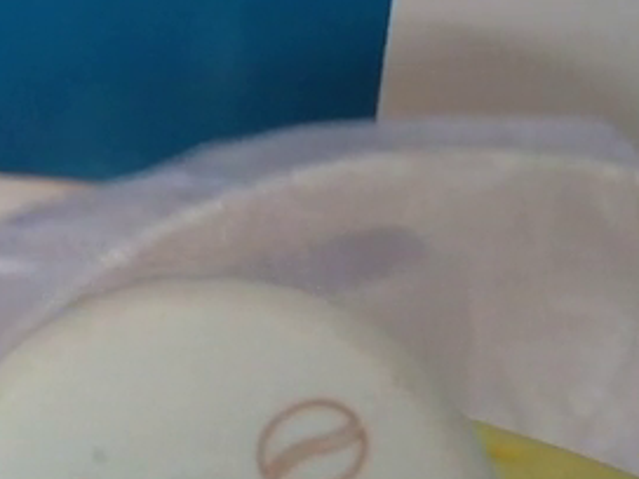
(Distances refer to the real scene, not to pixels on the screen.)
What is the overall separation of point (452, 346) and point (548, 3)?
0.12 m

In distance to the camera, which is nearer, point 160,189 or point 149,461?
point 149,461

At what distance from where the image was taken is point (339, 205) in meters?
0.23

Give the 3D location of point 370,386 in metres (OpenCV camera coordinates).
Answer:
(0.003, 0.009, 0.059)

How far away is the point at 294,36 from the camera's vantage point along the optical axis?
0.34 metres

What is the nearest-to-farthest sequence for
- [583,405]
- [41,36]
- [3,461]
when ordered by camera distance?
1. [3,461]
2. [583,405]
3. [41,36]

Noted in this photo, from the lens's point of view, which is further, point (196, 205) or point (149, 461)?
point (196, 205)

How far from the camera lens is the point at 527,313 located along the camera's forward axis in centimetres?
27.3

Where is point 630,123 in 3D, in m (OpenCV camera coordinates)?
(0.118, -0.045, 0.367)

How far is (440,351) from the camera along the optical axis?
29.3cm

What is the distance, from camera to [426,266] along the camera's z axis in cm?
25.8

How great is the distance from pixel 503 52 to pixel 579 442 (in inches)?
5.28

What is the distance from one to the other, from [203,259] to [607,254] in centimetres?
10.2

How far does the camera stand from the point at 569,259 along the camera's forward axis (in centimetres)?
25.0

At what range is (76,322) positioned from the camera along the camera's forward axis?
0.06 metres

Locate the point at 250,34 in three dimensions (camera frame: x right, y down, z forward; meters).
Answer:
(-0.026, -0.076, 0.337)

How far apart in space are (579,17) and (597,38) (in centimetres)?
1.3

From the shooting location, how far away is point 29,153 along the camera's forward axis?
408 mm

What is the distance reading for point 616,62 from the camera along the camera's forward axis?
13.37 inches

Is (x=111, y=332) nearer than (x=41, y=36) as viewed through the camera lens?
Yes

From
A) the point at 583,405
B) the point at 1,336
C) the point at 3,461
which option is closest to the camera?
the point at 3,461

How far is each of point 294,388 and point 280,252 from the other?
0.18 m
